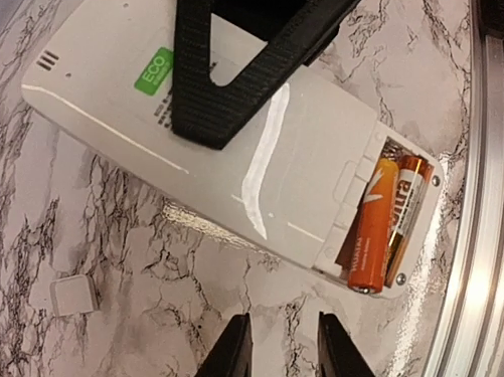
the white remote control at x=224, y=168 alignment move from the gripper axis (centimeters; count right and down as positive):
-1.6, -4.7
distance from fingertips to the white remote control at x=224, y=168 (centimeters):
5.2
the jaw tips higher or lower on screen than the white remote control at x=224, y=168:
lower
